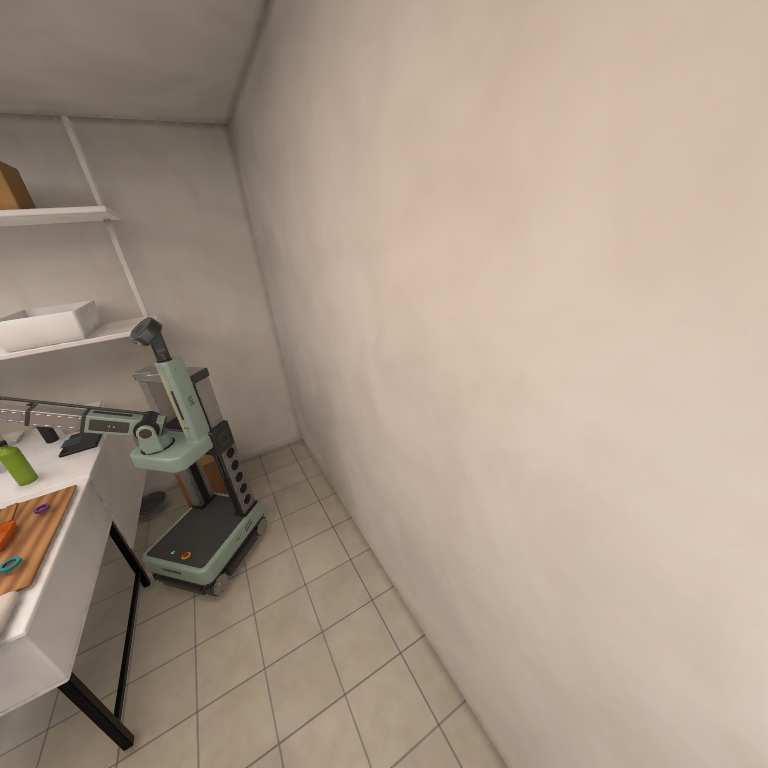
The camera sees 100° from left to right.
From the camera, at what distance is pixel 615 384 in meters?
0.49

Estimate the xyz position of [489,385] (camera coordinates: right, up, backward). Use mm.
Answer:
(237, -3, -723)

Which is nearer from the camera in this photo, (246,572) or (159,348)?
(159,348)

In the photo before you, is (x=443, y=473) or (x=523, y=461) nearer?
(x=523, y=461)

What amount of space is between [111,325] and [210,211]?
3.451ft

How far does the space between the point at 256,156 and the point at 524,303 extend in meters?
1.98

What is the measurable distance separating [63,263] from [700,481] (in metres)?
3.12

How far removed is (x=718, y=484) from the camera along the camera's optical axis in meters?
0.41

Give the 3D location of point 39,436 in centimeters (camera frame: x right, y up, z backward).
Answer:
(-225.8, -34.4, -211.0)

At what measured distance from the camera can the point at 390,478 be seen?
4.729 ft

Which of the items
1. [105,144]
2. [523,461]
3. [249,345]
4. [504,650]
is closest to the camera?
[523,461]

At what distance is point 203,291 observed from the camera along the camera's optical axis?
2506 millimetres

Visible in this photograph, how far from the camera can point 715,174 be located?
33.9 cm

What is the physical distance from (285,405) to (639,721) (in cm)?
296.0

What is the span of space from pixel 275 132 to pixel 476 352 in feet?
4.83

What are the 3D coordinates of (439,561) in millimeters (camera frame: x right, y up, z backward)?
(213, -681, -1235)

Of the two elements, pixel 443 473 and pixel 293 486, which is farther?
pixel 293 486

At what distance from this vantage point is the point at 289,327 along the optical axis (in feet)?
7.82

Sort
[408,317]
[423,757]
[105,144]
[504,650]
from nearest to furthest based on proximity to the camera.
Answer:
[408,317] < [504,650] < [423,757] < [105,144]

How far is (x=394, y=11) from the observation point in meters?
0.65

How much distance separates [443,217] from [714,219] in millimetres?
457

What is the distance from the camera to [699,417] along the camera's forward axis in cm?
40.9

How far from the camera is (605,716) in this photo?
0.70m
